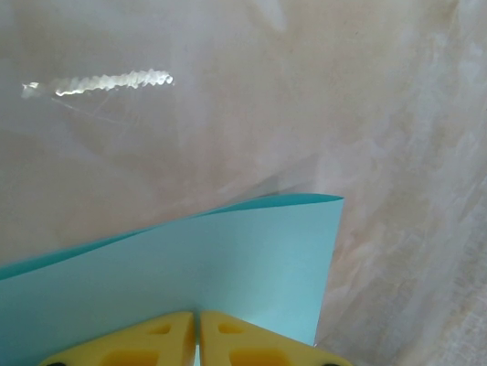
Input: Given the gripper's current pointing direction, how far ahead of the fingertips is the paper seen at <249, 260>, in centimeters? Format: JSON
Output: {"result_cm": 1.2}
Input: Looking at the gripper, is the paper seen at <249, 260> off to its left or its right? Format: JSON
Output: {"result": "right"}
